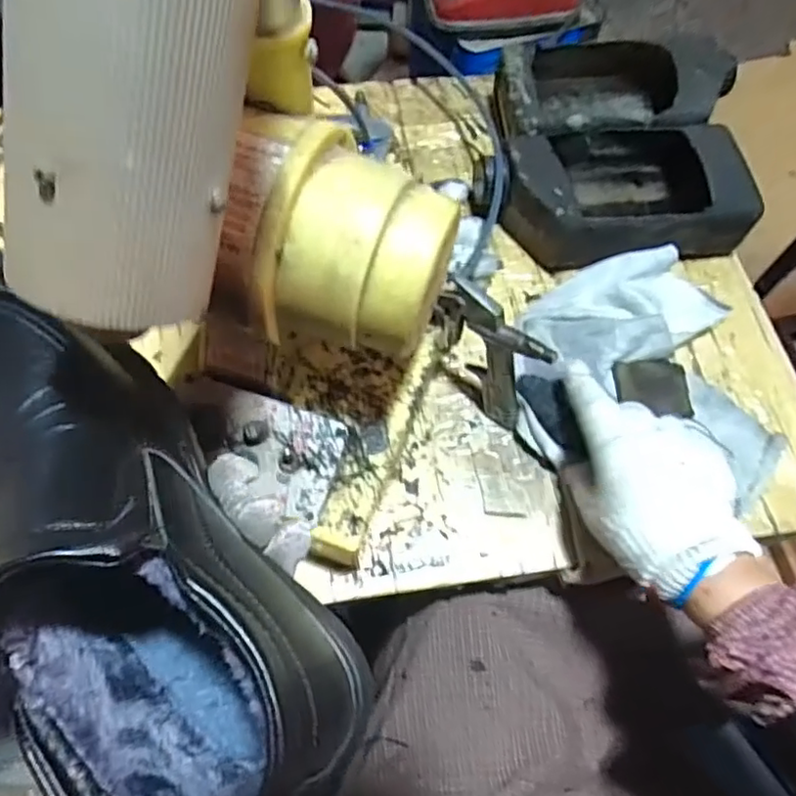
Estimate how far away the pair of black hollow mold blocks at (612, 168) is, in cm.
58.6
